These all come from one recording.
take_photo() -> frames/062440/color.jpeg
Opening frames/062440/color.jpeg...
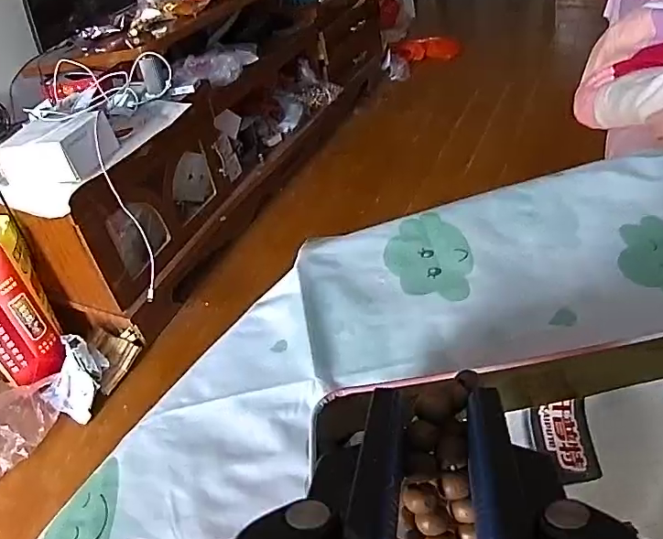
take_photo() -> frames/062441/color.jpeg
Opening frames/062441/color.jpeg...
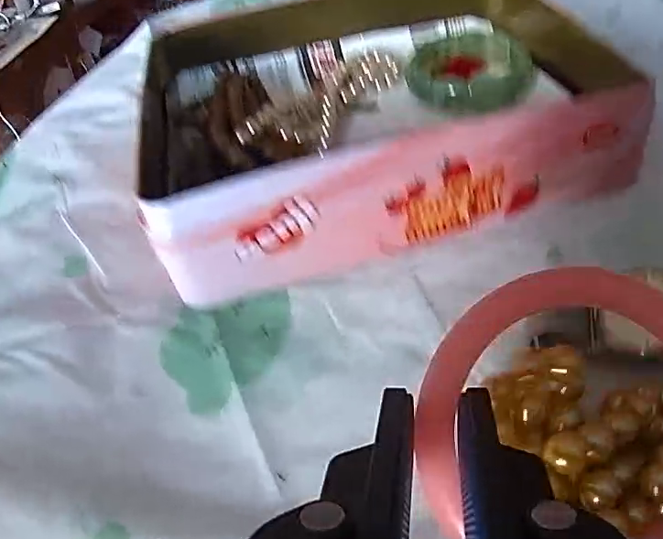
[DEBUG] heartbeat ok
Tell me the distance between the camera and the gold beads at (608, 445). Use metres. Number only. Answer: 0.13
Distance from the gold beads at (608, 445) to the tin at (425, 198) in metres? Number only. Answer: 0.10
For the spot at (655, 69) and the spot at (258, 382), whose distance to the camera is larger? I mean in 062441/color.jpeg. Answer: spot at (655, 69)
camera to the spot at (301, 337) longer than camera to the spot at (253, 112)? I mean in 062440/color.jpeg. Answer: No.
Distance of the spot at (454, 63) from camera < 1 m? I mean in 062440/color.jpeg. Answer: No.
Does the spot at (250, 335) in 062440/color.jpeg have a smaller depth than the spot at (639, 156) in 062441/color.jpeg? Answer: No.
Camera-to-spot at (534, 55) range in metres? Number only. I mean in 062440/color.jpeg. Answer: 2.11
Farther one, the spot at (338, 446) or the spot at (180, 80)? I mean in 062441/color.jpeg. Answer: spot at (180, 80)
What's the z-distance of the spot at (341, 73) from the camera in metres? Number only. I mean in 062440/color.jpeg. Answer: 1.75
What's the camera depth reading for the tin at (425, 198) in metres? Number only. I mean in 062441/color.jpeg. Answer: 0.19
